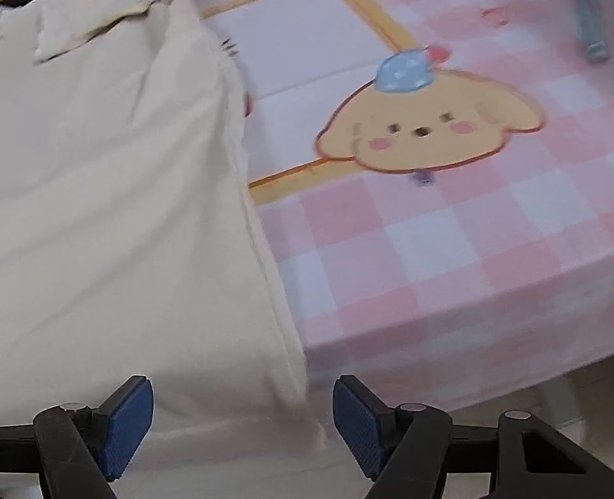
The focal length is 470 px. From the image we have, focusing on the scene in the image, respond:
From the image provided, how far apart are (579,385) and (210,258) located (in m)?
0.884

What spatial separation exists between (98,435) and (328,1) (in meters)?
0.294

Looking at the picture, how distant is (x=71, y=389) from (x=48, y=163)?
5.91 inches

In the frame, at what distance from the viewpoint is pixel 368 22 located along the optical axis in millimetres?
263

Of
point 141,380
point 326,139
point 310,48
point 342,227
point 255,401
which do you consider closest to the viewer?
point 141,380

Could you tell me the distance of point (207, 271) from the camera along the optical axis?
0.169 metres

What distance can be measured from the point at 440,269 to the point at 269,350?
0.064 meters

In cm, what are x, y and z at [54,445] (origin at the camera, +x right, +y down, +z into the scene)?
(-4.3, 3.4, 6.9)

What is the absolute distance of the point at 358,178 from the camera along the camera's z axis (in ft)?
0.623

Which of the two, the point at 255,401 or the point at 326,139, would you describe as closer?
the point at 255,401

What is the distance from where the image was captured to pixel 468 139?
0.627 ft

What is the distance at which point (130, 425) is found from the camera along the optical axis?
0.331 ft

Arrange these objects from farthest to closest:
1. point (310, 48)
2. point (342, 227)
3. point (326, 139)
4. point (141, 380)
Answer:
point (310, 48) > point (326, 139) > point (342, 227) > point (141, 380)

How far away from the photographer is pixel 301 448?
166 millimetres

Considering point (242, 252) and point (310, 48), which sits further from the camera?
point (310, 48)

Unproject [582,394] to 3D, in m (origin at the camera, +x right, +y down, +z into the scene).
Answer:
(0.543, 0.268, 0.782)

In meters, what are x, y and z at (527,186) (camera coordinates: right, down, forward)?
(0.087, -0.025, 0.171)

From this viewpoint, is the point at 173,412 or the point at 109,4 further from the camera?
the point at 109,4

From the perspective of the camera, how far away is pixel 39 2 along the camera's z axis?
0.482m

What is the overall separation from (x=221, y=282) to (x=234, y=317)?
1.4 centimetres

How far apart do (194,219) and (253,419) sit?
0.267 feet

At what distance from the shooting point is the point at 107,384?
6.12 inches

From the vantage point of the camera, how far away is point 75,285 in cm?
18.5
